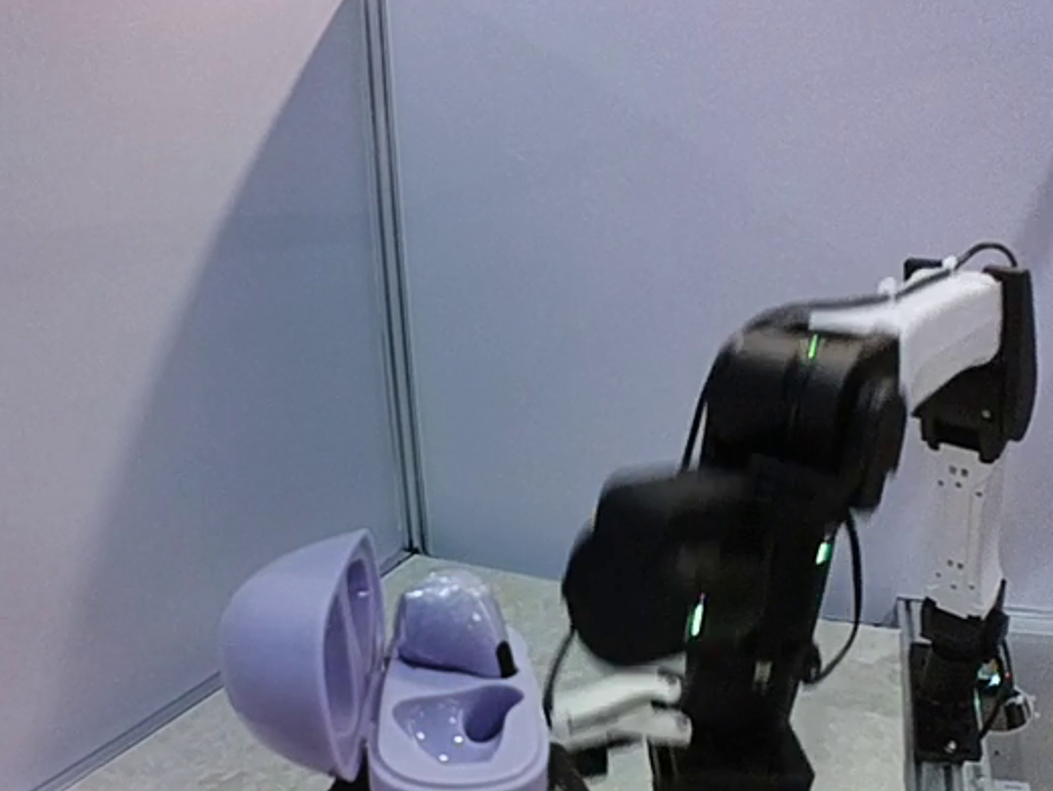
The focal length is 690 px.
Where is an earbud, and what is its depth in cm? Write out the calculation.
Position in the image: (449, 628)
Edges: (396, 613), (506, 629)
Span in the image = sqrt((506 - 396)^2 + (629 - 613)^2) = 111 px
Physical span: about 1.5 cm
Distance = focal length * physical span / span in the image = 690 * 1.5 / 111 = 9.3 cm
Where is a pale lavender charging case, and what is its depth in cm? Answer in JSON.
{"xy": [457, 743], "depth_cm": 6.9}
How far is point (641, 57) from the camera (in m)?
0.752
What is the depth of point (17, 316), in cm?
52.9
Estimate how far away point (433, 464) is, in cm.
106.6
